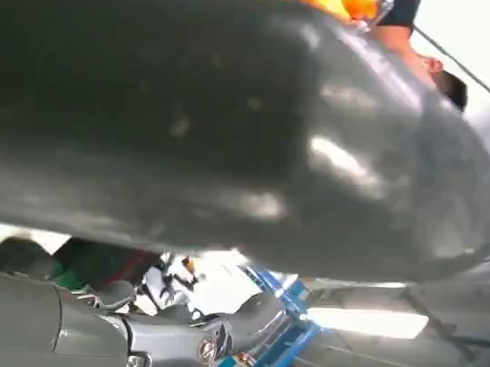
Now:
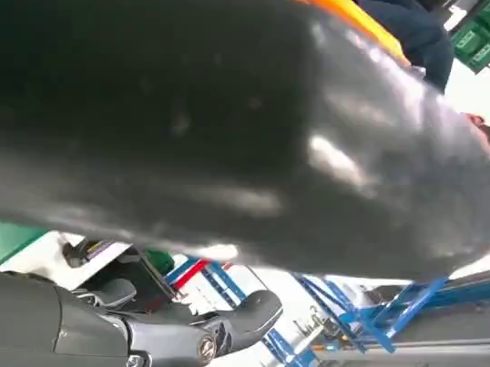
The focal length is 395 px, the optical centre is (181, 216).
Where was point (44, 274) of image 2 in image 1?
[26, 236]
